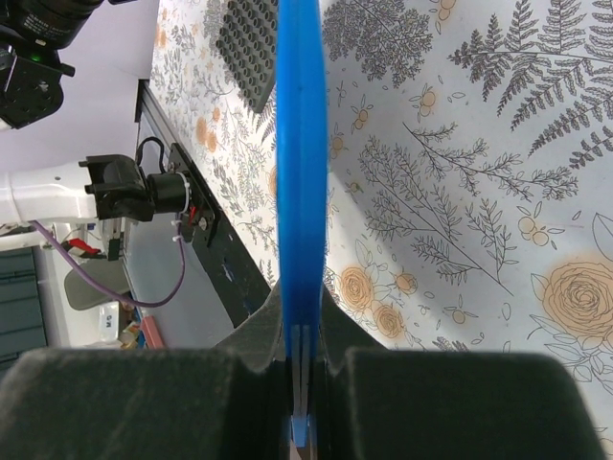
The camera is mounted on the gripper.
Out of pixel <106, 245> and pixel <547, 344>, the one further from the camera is pixel <106, 245>.
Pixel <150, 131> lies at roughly 73.8 cm from the camera.
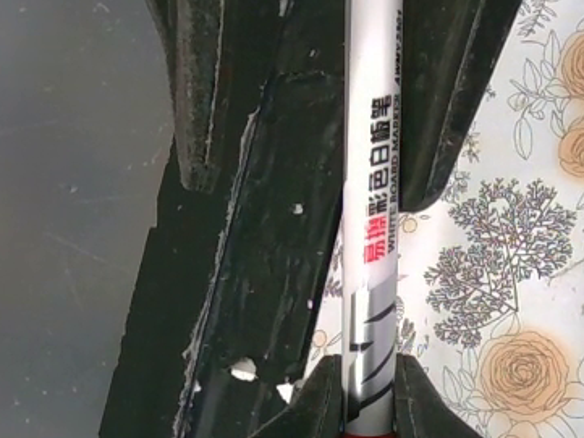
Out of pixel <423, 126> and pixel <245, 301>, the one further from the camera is pixel <245, 301>.
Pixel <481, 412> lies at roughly 27.1 cm from the camera.
